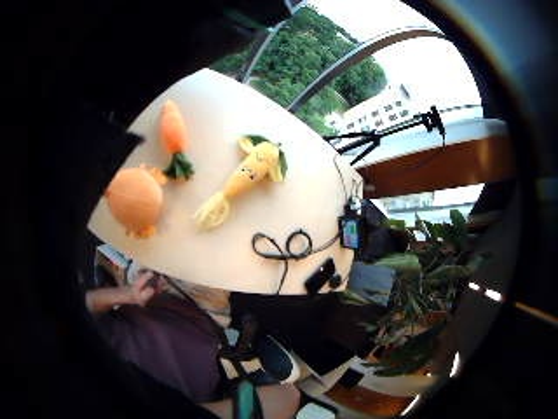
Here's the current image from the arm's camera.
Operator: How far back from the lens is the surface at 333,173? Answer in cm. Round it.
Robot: 51cm
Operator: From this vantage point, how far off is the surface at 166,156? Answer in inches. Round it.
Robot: 9in
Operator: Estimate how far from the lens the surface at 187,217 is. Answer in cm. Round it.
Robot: 25cm
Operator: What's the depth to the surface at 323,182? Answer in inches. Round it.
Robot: 19in
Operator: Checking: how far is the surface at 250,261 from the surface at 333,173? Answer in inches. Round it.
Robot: 17in
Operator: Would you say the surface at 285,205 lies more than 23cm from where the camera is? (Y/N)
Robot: Y
